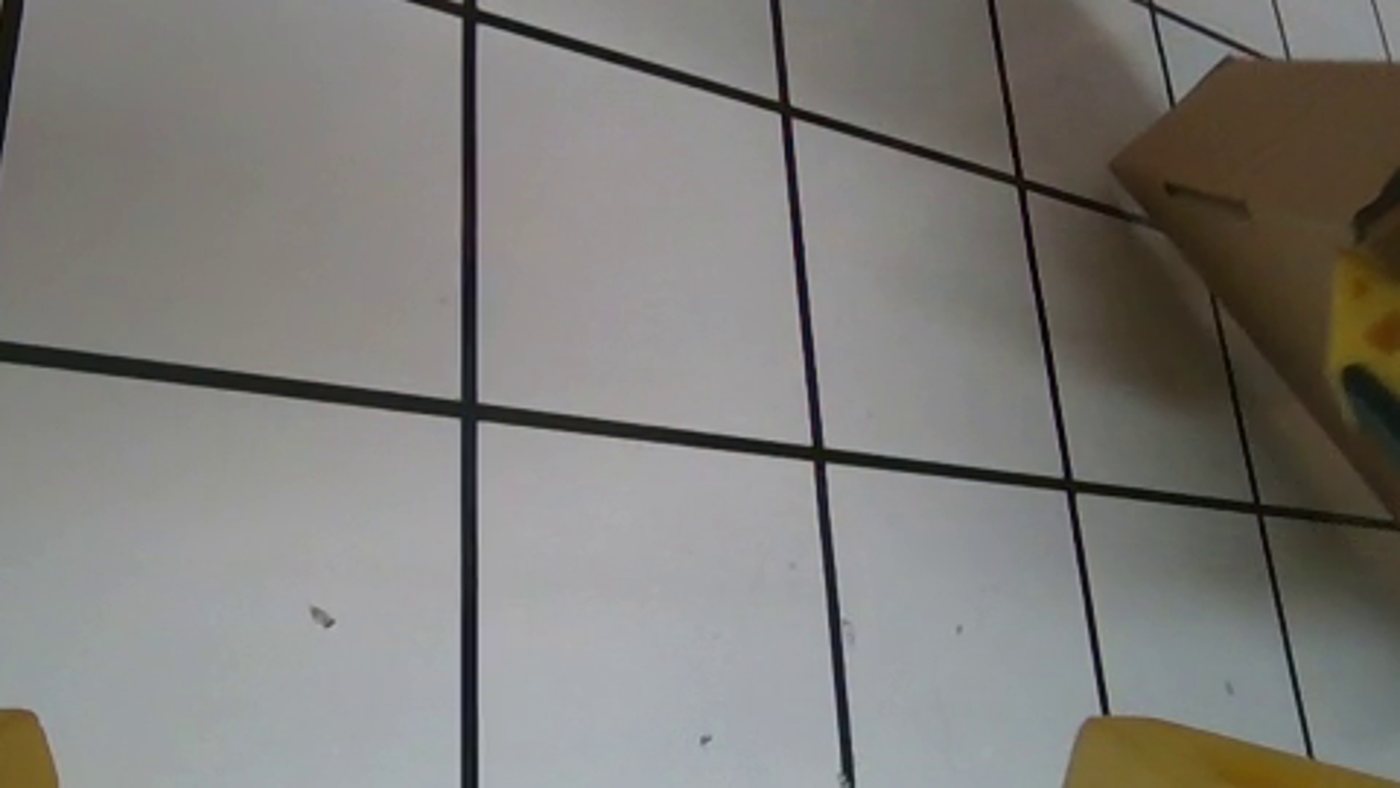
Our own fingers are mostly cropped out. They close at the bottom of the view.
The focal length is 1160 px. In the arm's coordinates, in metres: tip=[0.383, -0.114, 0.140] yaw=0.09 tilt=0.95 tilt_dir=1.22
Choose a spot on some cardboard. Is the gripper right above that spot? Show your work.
Cardboard: at (1264, 161)
Spot straight below the gripper: (166, 782)
Gap right in the image ≈ 0.273 m
Gap up in the image ≈ 0.168 m
Image right, in the arm's axes = (cos(yaw), sin(yaw)) = (cos(0.09), sin(0.09)) = (0.996, 0.090)
Image up, in the arm's axes = (-sin(yaw), cos(yaw)) = (-0.090, 0.996)
Move = gap right × image right + gap up × image up = 0.273 × (0.996, 0.090) + 0.168 × (-0.090, 0.996) = (0.257, 0.192) m
Target = tip + move = (0.383, -0.114) + (0.257, 0.192) = (0.640, 0.078) m
Distance to move = √(0.257² + 0.192²) = 0.321 m
Lined up (within 0.02 m)? 0.321 ≥ 0.02, so no
